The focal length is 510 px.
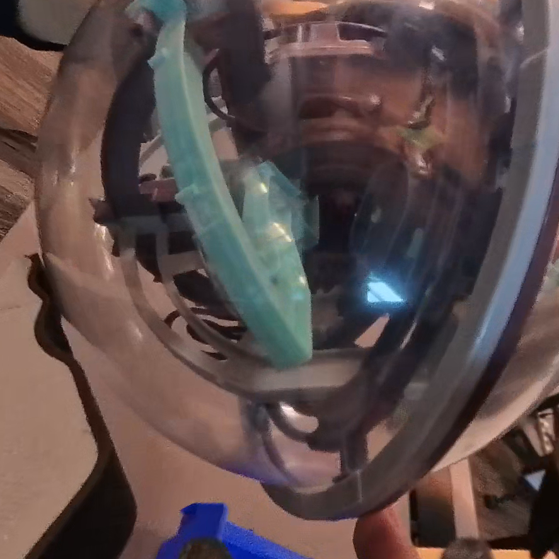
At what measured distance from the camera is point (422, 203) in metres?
0.09

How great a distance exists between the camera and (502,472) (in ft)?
8.45

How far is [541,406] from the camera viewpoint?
2914mm

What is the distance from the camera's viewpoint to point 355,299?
9.7 cm

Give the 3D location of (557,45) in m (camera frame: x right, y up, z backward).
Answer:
(0.047, 0.040, -0.081)

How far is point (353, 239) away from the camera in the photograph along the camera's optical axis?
9.8 cm

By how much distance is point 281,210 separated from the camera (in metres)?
0.10

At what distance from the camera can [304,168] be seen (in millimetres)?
101

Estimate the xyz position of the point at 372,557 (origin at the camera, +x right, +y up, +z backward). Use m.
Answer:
(0.029, -0.084, -0.151)

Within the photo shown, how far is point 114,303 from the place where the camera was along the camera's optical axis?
112 millimetres

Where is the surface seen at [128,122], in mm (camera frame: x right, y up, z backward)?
(-30, 33, -111)

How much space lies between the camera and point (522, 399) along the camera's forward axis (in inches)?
4.05
